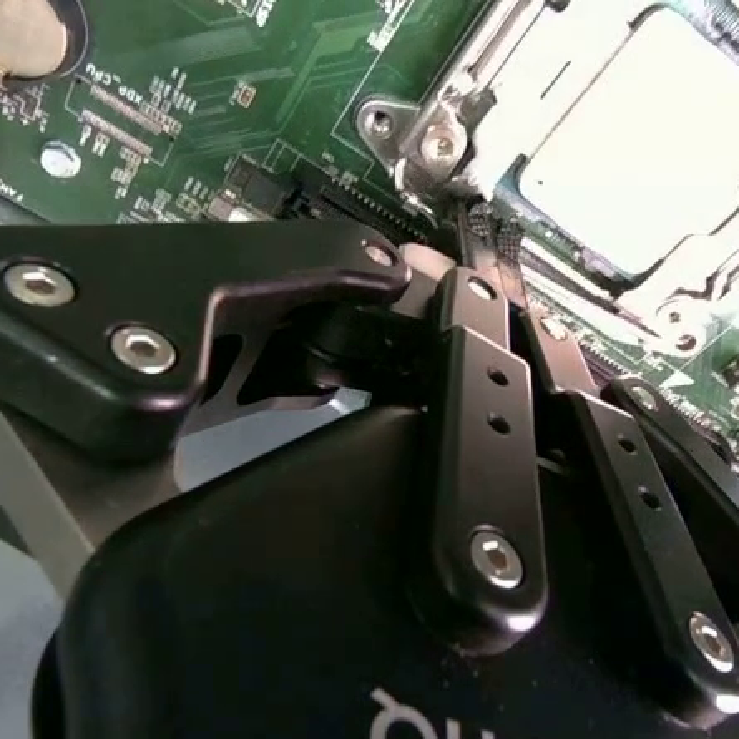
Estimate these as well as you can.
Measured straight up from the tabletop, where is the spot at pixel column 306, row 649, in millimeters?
103
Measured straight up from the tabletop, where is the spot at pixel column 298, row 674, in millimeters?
105
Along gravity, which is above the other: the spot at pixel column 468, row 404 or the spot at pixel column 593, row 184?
spot at pixel column 468, row 404
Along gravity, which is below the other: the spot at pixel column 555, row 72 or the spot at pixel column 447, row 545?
spot at pixel column 555, row 72
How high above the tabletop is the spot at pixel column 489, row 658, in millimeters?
99
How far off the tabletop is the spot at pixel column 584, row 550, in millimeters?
77
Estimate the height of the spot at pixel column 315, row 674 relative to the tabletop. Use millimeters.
105
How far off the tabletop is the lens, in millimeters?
134
